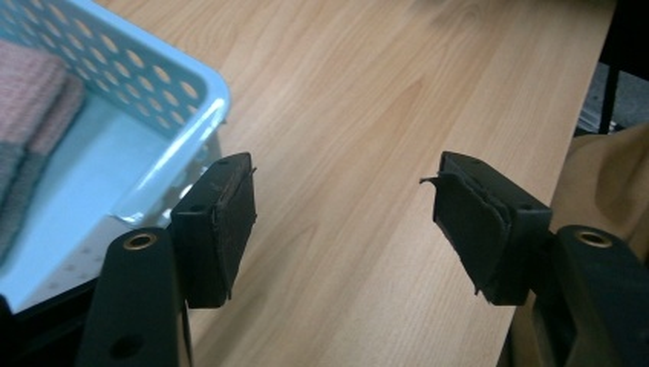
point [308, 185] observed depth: 8 inches
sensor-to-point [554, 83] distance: 11 inches
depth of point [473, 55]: 11 inches
